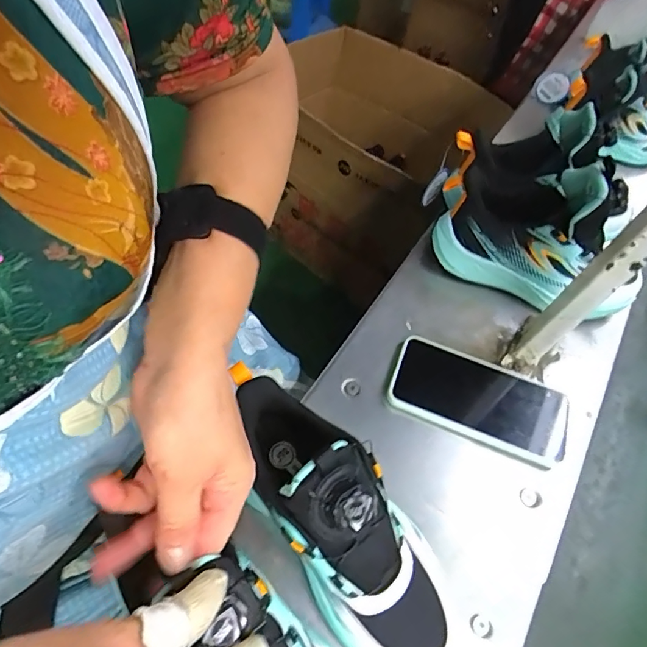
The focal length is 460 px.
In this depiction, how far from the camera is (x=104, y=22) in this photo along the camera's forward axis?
162 millimetres

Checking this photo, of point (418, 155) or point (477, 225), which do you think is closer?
point (477, 225)

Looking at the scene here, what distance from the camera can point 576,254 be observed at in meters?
0.454

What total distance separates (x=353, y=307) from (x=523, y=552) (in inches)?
30.59

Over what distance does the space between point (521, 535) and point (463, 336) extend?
185 millimetres

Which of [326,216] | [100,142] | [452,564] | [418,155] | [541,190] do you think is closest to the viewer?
[100,142]

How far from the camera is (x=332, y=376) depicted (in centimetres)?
43.2

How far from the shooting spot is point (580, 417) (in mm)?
445

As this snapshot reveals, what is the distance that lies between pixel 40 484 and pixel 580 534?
41.0 centimetres

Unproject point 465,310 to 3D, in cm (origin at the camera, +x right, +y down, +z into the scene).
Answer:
(15.2, -1.4, 49.7)

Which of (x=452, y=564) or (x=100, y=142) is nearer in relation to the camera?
(x=100, y=142)

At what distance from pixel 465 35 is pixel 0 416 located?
1578 millimetres

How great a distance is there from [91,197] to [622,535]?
0.479 meters

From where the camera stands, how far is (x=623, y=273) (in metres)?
0.333

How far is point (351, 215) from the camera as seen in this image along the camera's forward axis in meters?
1.009

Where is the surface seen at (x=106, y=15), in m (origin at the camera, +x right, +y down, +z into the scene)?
(-0.075, -0.107, 0.161)

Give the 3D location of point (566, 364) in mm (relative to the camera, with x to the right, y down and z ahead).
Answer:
(248, 42, 472)

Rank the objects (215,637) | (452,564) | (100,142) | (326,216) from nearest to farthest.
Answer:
(100,142) → (215,637) → (452,564) → (326,216)

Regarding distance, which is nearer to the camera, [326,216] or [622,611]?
[622,611]

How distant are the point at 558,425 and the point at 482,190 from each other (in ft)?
0.759

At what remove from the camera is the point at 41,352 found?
0.522 feet

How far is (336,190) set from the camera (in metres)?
1.013

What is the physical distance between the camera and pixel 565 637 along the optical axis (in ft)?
1.184
